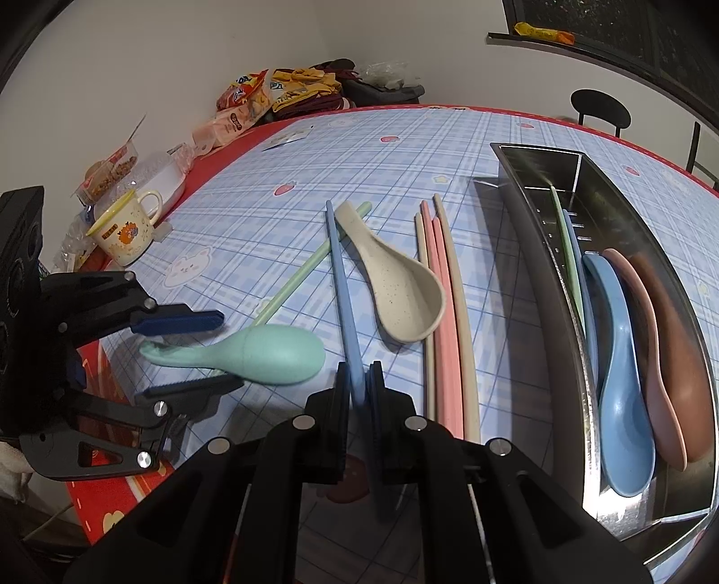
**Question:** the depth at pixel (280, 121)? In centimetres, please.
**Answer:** 60.7 centimetres.

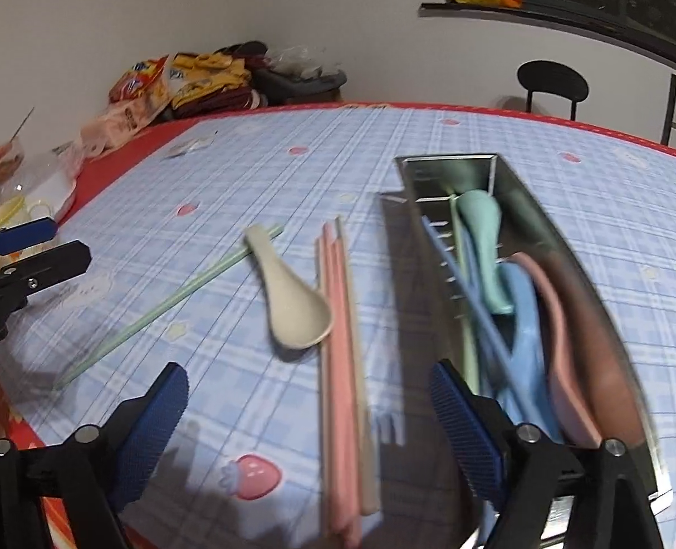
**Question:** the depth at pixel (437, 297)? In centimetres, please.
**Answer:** 15.9 centimetres.

